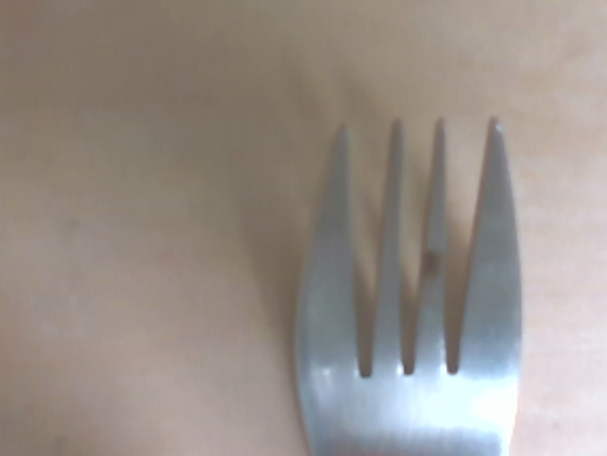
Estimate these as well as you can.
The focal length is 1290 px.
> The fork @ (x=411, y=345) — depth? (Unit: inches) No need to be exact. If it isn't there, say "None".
I'd say 7 inches.
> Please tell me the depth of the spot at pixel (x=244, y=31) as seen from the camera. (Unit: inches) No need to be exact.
Roughly 6 inches.
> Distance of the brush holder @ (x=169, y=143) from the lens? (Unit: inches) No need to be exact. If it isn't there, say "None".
None
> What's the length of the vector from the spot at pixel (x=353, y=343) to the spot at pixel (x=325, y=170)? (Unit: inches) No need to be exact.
Close to 1 inch.
